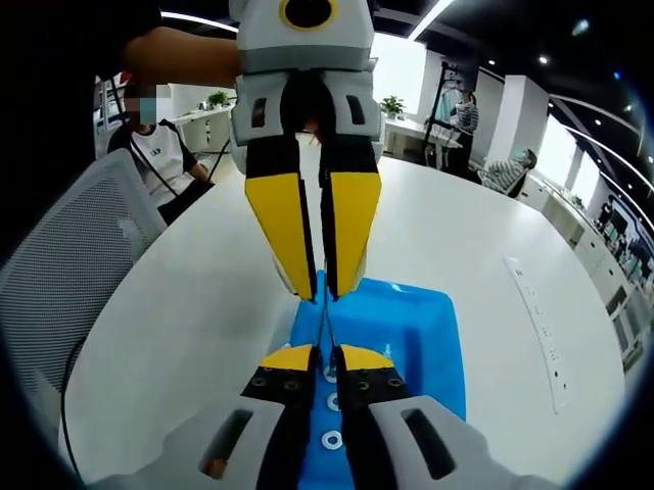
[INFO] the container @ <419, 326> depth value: 7.2 inches
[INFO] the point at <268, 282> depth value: 8.8 inches
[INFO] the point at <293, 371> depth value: 3.1 inches
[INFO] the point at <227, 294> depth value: 8.0 inches
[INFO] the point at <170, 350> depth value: 5.6 inches
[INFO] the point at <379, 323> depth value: 7.5 inches
